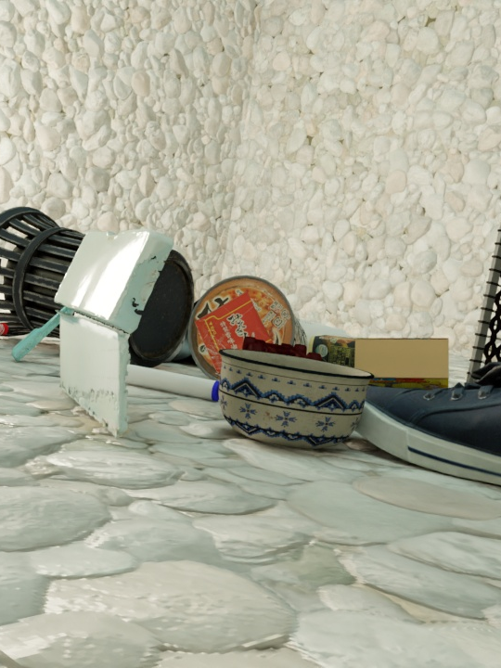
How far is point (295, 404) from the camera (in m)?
0.60
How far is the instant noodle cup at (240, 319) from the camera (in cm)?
98.0
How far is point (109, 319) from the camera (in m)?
0.59
